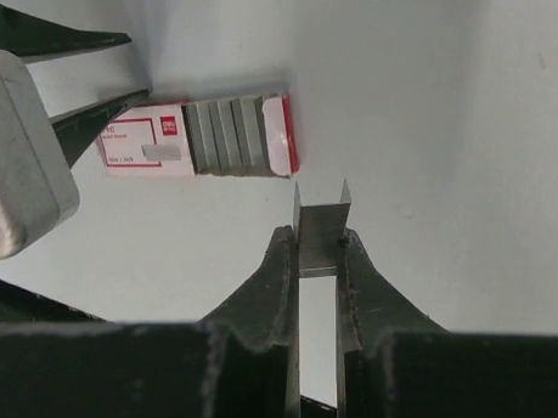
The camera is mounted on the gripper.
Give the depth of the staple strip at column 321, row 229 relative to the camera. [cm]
about 13.1 cm

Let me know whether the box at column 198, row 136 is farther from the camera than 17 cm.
yep

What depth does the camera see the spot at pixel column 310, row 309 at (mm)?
about 264 mm

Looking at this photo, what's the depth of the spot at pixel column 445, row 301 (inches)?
about 8.8 in

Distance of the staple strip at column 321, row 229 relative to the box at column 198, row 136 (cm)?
about 13.3 cm

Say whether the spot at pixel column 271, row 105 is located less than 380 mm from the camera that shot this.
yep

